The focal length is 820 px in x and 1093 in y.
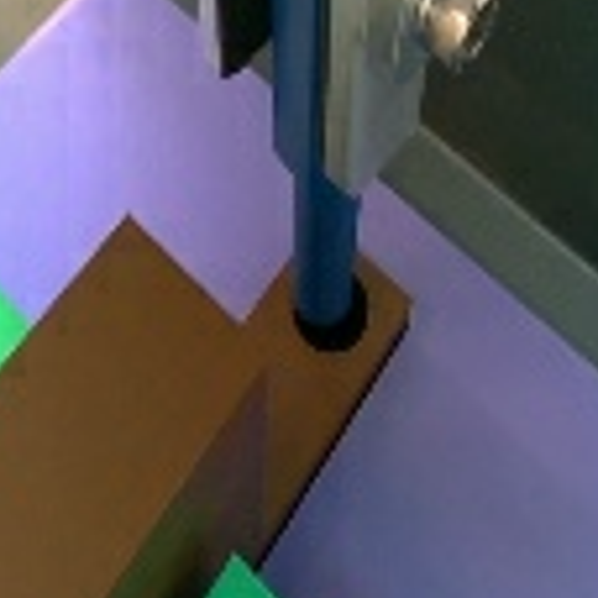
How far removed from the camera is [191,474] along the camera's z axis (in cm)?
11.6

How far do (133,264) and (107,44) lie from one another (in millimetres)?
137

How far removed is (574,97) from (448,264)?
0.08 metres

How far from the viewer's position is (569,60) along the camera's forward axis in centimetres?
26.0

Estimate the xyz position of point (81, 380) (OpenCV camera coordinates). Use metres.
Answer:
(-0.032, 0.009, 0.118)

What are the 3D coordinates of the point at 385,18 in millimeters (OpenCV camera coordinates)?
(12, -29, 112)

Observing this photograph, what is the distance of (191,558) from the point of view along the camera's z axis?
0.13 meters

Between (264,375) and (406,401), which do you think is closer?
(264,375)

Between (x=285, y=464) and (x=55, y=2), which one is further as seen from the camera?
(x=55, y=2)

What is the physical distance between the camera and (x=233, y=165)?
0.23 metres

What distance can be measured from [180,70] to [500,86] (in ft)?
0.36

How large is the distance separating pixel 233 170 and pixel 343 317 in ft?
0.16

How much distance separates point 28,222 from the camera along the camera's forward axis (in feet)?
0.72

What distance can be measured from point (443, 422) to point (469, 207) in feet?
0.34

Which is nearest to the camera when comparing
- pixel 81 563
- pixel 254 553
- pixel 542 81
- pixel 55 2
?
pixel 81 563

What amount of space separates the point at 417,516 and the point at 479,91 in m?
0.13

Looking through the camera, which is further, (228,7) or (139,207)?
(139,207)

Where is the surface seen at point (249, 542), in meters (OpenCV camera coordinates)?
(-0.010, 0.036, 0.164)

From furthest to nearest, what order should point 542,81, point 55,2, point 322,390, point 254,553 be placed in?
1. point 55,2
2. point 542,81
3. point 322,390
4. point 254,553

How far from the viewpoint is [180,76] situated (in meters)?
0.24

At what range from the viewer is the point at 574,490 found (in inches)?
7.98

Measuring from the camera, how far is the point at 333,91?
0.411ft

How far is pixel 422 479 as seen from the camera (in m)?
0.20
